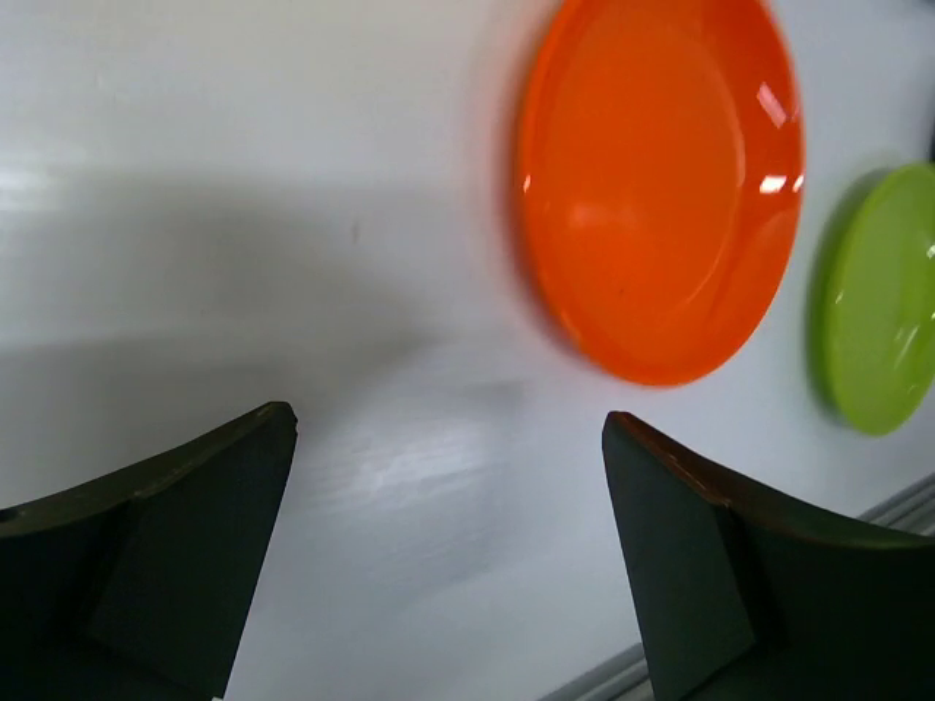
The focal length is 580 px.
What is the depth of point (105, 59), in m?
0.119
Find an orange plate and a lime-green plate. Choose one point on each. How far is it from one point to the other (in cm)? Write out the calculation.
Orange plate: at (661, 156), depth: about 21.2 cm
Lime-green plate: at (878, 335), depth: about 33.4 cm
Difference across the image: about 18.1 cm
Depth difference = 33.4 - 21.2 = 12.2 cm
Distance = sqrt(difference across the image^2 + depth difference^2) = sqrt(18.1^2 + 12.2^2) = 21.8 cm
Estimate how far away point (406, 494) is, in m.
0.176
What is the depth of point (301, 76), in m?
0.141
